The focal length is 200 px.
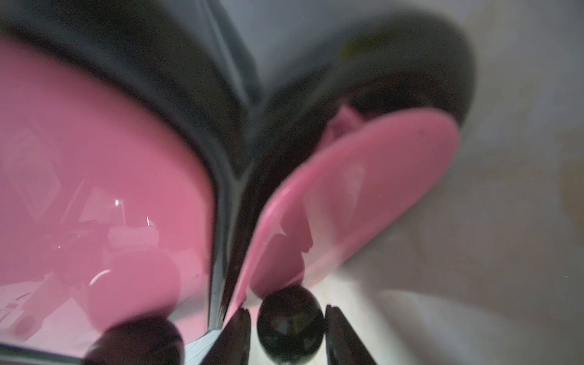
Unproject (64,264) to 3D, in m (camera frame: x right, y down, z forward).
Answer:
(-0.058, 0.017, 0.052)

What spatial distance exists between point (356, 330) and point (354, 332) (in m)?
0.032

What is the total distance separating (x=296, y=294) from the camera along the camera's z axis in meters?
0.090

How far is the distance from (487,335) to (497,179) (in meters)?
0.039

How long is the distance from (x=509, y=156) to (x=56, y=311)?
0.130 m

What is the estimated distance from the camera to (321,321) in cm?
8.6

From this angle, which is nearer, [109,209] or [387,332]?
[109,209]

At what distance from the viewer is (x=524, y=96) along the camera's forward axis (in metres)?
0.044

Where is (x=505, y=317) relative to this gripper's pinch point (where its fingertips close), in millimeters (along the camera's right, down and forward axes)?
(54, -21, -44)

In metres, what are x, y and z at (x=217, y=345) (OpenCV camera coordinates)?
(-0.024, 0.049, 0.070)

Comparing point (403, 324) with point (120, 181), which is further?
point (403, 324)

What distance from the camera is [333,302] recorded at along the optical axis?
11.7cm

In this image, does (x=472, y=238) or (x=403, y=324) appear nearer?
(x=472, y=238)

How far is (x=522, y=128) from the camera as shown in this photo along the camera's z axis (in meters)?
0.045

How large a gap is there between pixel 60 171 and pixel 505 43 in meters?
0.101

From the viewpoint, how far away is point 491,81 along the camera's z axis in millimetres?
49

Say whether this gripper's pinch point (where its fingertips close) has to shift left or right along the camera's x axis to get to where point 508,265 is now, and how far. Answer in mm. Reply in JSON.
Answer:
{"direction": "right", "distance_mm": 53}

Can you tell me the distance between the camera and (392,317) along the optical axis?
0.267 feet

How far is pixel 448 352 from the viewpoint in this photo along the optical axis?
0.209ft

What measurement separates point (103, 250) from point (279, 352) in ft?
0.224

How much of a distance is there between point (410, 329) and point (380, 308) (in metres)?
0.013

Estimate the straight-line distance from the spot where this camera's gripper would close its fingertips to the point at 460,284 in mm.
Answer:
66

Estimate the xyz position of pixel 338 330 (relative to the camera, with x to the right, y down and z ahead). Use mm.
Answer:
(18, 48, 75)

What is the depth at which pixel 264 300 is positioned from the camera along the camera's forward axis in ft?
0.304
